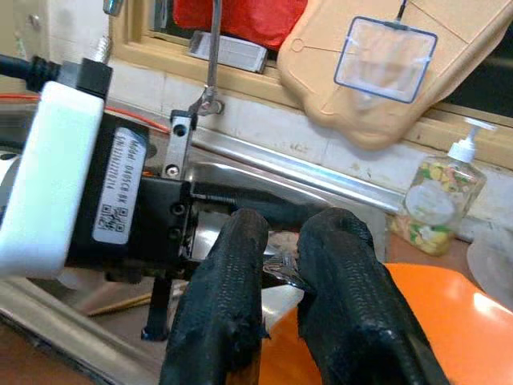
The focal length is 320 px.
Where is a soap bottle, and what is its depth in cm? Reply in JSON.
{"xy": [446, 186], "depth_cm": 41.6}
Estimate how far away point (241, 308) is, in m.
0.060
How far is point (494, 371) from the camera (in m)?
0.224
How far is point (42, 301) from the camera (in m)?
0.239
